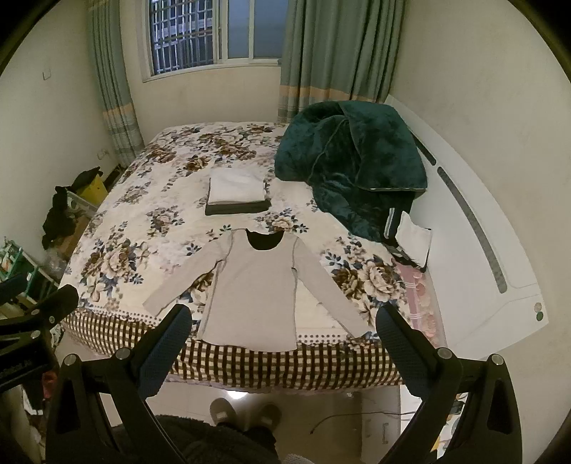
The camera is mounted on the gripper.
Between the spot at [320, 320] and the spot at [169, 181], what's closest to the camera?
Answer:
The spot at [320, 320]
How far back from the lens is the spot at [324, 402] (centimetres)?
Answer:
122.1 centimetres
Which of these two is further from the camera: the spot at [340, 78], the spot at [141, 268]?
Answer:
The spot at [340, 78]
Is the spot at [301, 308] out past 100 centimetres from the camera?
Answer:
No
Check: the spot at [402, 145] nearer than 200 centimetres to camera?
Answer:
Yes
